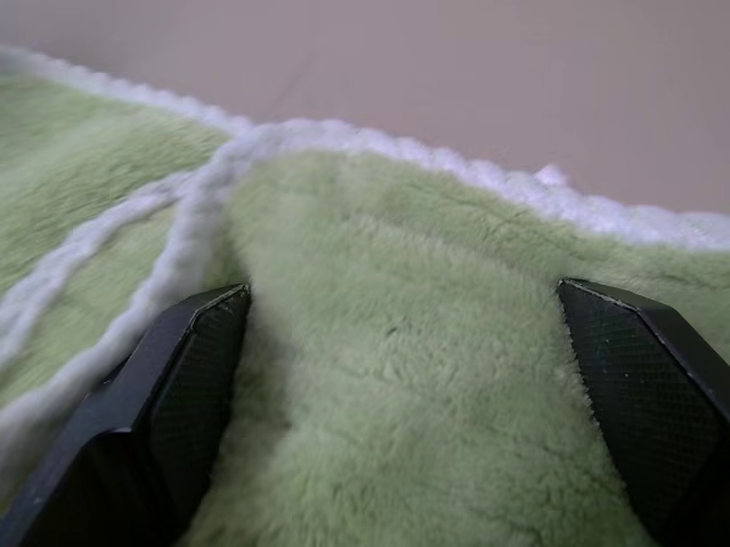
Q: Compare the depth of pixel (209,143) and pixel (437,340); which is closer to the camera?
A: pixel (437,340)
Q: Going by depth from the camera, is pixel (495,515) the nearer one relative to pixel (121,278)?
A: Yes
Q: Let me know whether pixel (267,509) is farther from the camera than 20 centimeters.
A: No
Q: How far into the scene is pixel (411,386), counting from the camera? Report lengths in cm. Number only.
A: 8.0
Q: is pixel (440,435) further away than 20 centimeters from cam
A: No
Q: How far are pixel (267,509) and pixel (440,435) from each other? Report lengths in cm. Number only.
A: 3.0
